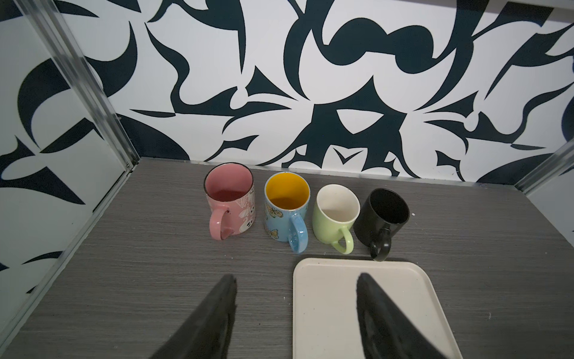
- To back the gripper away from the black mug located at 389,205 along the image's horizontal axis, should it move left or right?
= left
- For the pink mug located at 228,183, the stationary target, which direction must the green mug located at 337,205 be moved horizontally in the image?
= left
